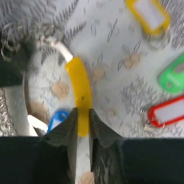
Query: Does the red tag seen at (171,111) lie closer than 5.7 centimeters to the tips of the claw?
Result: No
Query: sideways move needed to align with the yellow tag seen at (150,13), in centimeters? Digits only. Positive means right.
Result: 5.9
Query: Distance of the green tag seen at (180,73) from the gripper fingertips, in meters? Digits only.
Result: 0.095
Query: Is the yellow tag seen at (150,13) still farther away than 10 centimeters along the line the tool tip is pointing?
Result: No
